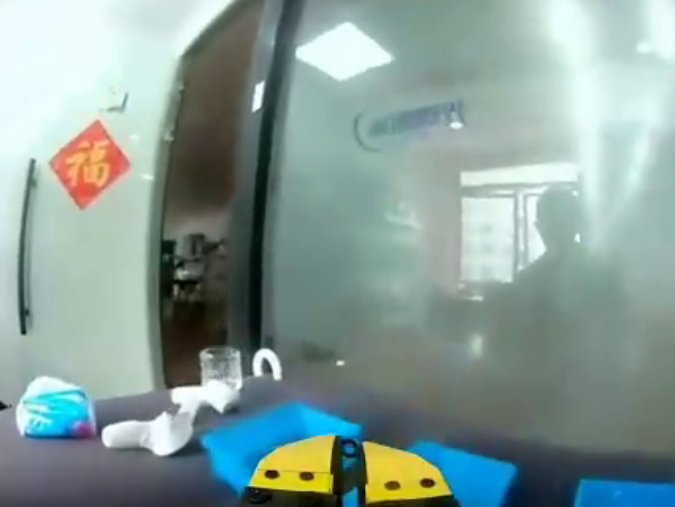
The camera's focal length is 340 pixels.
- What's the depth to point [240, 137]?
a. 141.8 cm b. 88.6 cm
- b. 88.6 cm
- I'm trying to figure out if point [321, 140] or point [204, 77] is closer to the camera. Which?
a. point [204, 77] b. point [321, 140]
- b. point [321, 140]
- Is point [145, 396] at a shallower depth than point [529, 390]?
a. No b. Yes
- a. No
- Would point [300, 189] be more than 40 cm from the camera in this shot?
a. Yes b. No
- a. Yes
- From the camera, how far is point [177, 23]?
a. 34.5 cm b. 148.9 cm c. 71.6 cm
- b. 148.9 cm
